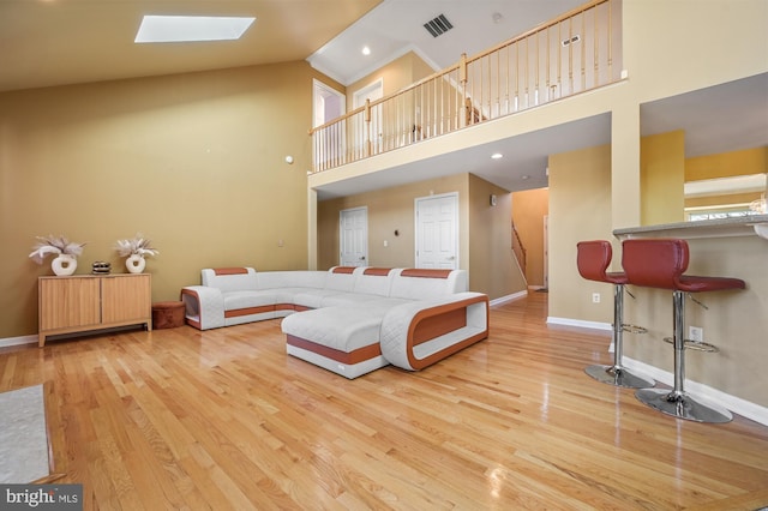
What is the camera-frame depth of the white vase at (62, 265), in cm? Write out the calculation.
Opposite edges: (50, 265), (77, 265)
Physical span parallel to the image plane: about 33.3 cm
Span in pixels = 77 - 50 = 27 px
Focal length: about 300 px
Distance from the camera = focal length * physical span / span in pixels = 300 * 33.3 / 27 = 370.0 cm
